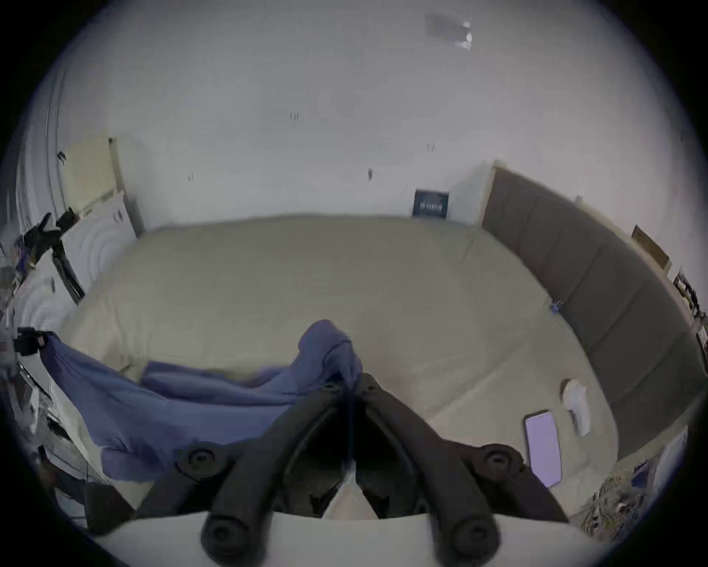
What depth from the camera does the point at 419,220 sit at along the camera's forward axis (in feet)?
3.26

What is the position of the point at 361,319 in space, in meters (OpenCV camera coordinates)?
(0.017, 0.081, 0.483)

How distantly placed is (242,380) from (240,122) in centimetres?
105.0

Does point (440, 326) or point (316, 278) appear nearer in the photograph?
point (440, 326)

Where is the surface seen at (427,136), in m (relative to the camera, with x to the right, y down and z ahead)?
(0.327, -0.655, 0.747)

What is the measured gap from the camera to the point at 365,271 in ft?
2.08

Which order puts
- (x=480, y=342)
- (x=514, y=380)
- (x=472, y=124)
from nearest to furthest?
(x=514, y=380)
(x=480, y=342)
(x=472, y=124)

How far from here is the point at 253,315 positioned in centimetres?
47.8

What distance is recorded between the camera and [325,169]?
0.86 m

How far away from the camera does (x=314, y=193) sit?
934 mm

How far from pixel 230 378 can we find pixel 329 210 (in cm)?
85.7

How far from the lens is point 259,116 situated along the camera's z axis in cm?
68.6

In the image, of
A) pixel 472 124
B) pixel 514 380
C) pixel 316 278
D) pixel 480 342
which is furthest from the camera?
pixel 472 124

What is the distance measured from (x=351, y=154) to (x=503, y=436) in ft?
3.48

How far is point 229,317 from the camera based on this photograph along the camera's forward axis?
46.7 centimetres

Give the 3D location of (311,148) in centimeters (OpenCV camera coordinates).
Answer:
(-19.0, -60.5, 80.2)

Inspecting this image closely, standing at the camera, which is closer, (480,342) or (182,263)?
(480,342)

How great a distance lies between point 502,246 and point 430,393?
68.6cm

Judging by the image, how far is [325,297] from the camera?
53.9 cm

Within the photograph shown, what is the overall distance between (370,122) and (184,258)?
980mm

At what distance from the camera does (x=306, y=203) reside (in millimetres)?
968

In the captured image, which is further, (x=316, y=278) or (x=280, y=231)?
(x=280, y=231)

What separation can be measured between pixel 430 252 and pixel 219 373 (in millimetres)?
734
